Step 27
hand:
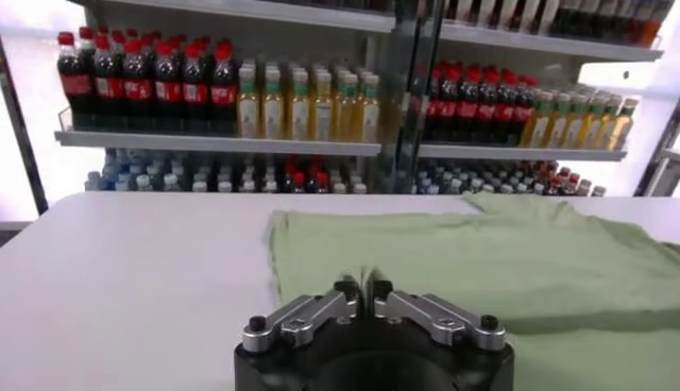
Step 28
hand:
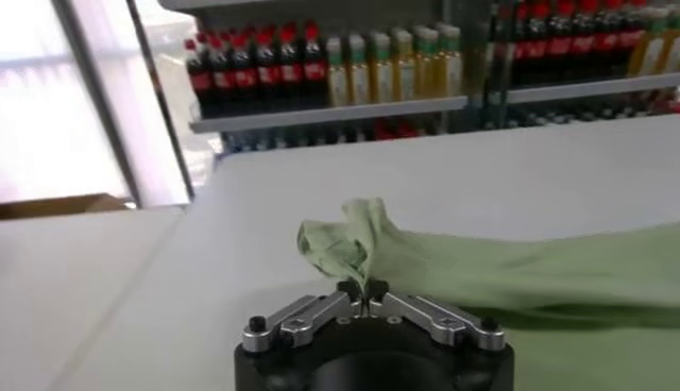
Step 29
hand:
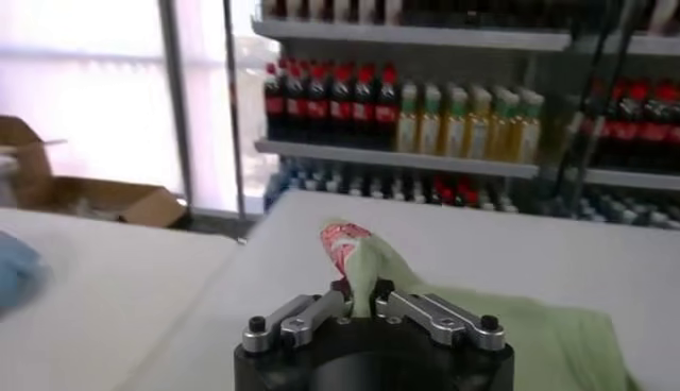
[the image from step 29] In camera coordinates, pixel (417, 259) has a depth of 44.9 cm.
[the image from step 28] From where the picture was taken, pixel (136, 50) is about 158.4 cm away.
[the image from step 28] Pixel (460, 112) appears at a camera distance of 116.8 cm.
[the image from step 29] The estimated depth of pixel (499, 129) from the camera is 104.0 cm.
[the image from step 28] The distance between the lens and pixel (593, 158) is 50.1 cm.
